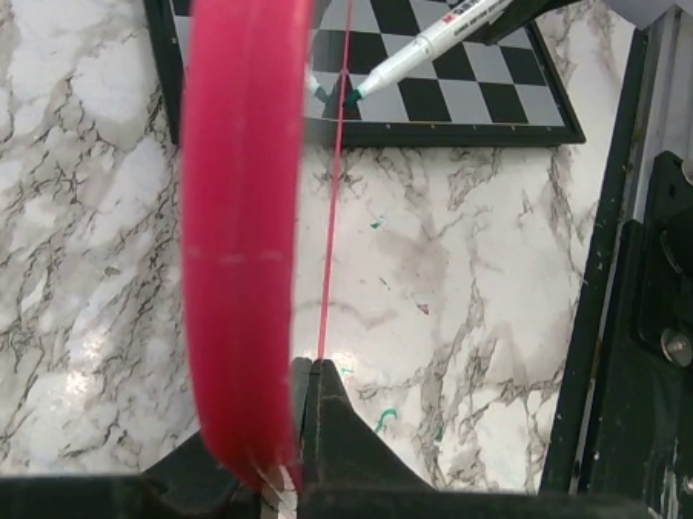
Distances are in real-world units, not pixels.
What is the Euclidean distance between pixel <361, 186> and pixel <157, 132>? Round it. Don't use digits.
thirteen centimetres
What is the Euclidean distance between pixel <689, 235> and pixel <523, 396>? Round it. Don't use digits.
twenty centimetres
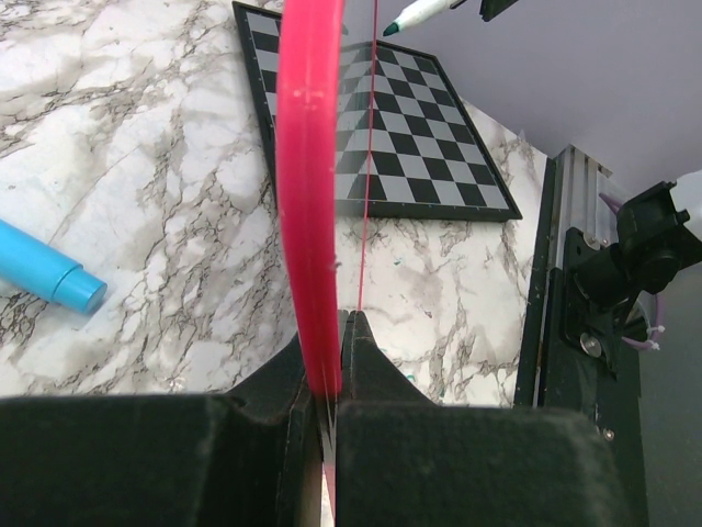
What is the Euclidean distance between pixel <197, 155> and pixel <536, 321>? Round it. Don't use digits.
forty centimetres
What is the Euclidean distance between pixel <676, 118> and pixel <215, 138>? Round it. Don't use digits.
sixty-seven centimetres
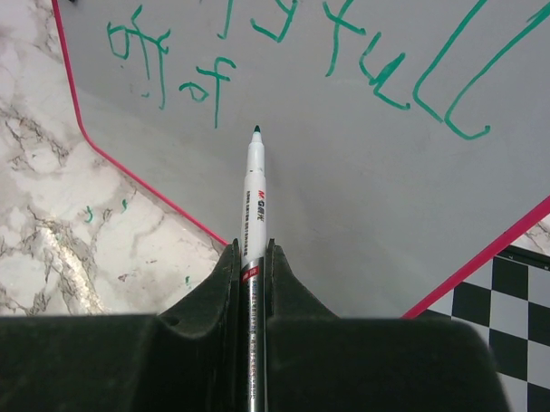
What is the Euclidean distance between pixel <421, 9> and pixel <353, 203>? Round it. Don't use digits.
eleven centimetres
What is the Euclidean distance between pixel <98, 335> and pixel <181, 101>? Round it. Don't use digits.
twenty-five centimetres
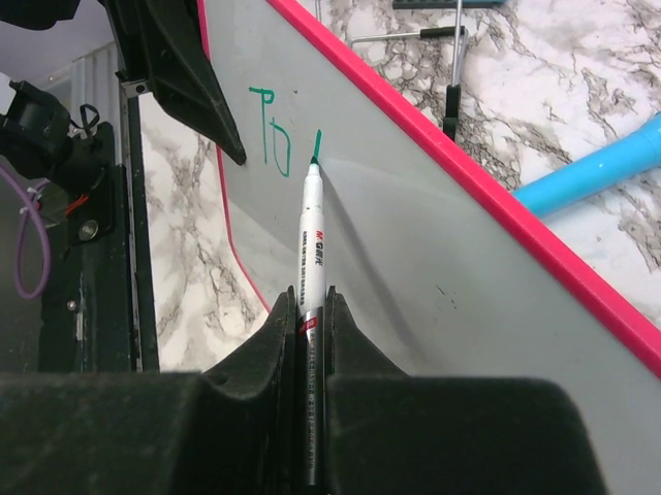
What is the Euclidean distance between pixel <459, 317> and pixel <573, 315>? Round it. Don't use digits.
four centimetres
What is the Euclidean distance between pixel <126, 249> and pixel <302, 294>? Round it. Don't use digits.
forty-six centimetres
